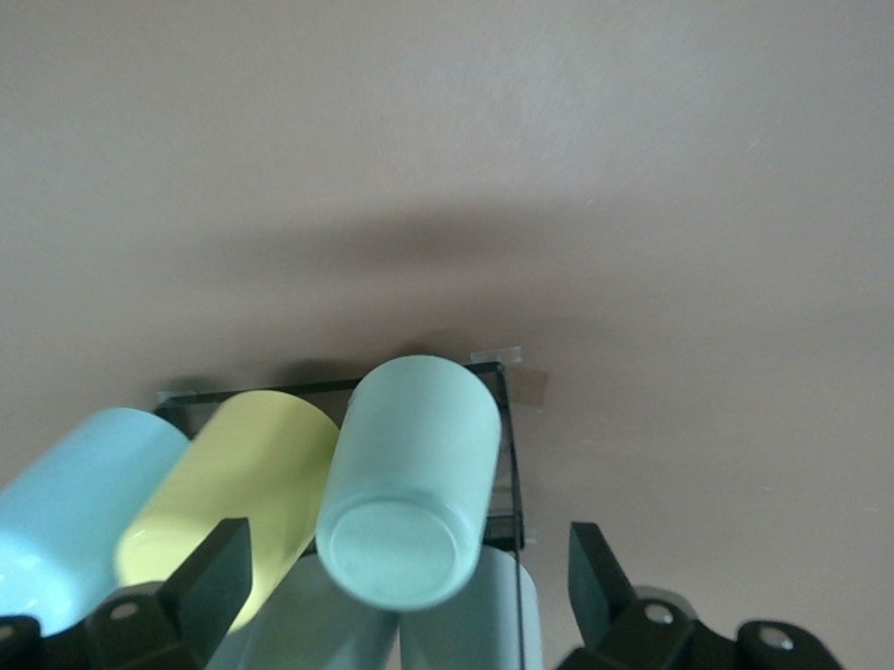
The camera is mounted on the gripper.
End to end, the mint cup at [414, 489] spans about 10.5 centimeters.
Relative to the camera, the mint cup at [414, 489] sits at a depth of 18.5 centimeters.
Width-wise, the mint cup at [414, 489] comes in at 6.2 centimeters.
